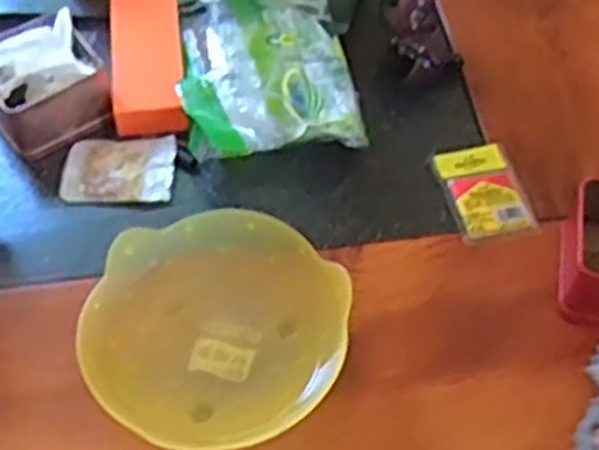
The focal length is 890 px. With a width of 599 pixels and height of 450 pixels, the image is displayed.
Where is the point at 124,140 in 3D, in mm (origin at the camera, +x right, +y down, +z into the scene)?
(-159, -77, 817)

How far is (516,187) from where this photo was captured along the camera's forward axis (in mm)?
770

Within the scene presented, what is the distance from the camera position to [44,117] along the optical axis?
795 mm

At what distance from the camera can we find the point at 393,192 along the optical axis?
2.579ft

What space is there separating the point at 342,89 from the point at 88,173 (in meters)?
0.24

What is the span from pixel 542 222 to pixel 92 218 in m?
0.38

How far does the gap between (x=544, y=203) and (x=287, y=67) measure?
254 mm

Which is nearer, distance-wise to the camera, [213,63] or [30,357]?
[30,357]

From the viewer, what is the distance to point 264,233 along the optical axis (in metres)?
0.68

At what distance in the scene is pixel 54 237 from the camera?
766 mm

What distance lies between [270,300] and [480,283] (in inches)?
6.81

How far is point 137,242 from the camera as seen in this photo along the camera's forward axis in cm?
67.6

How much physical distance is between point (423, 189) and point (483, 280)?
4.23 inches

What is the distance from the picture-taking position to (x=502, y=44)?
87.3 centimetres

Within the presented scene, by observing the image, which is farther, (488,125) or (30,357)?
(488,125)

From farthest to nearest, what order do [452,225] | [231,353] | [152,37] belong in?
[152,37] → [452,225] → [231,353]

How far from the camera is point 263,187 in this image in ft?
2.59

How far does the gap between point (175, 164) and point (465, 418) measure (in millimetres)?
333

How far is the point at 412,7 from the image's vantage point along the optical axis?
81.6cm

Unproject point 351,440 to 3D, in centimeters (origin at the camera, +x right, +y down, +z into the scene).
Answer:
(3.7, 14.9, 62.3)

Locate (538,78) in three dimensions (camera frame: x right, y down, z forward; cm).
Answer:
(22.8, -14.0, 84.0)

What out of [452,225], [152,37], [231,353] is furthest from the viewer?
[152,37]
